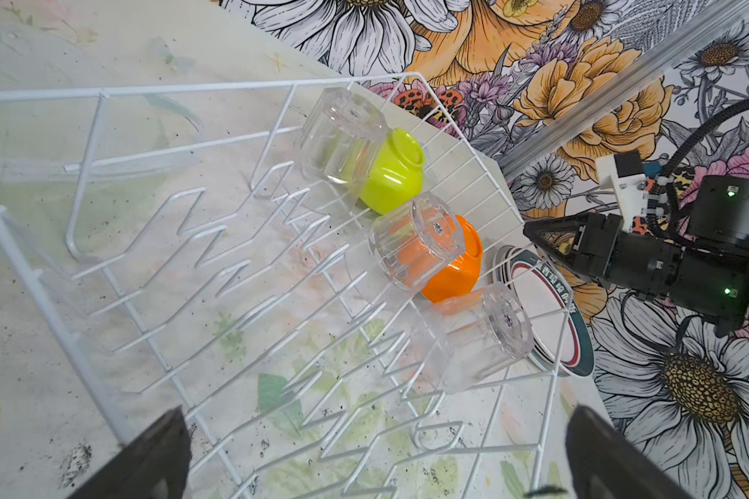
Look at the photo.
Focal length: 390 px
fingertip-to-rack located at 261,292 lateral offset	left by 0.097 m
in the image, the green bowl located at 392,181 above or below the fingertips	above
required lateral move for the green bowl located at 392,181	right
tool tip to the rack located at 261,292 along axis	0.203 m
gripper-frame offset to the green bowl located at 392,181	right by 0.018 m, then down by 0.074 m, then forward by 0.336 m
